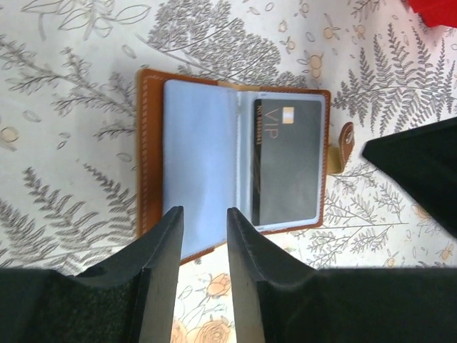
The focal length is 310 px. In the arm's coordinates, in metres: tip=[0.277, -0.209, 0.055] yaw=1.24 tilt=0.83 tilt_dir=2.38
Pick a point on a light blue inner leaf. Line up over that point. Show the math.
Light blue inner leaf: pixel (198, 150)
Spot straight below the gripper: (191, 204)
Gap right in the image ≈ 0.004 m
Gap up in the image ≈ 0.029 m
Image right, in the arm's axes = (cos(yaw), sin(yaw)) = (cos(1.24), sin(1.24)) = (0.325, 0.946)
Image up, in the arm's axes = (-sin(yaw), cos(yaw)) = (-0.946, 0.325)
Move = gap right * image right + gap up * image up = 0.004 * (0.325, 0.946) + 0.029 * (-0.946, 0.325) = (-0.026, 0.013) m
Target = tip + move = (0.277, -0.209) + (-0.026, 0.013) = (0.251, -0.196) m
Length of the move = sqrt((-0.026)^2 + 0.013^2) = 0.029 m
Already lined up (within 0.02 m)? 0.029 >= 0.02, so no
